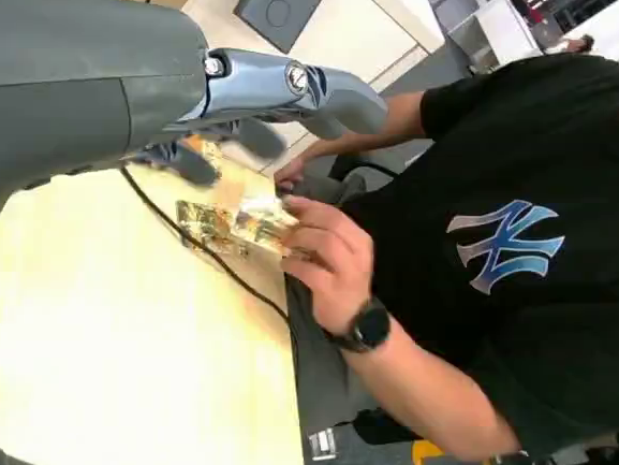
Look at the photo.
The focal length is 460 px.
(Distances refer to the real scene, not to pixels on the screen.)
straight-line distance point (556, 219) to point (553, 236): 1.9cm
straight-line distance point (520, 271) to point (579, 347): 8.8cm
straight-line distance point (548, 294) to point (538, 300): 1.1cm
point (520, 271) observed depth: 48.6cm
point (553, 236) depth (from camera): 47.8cm
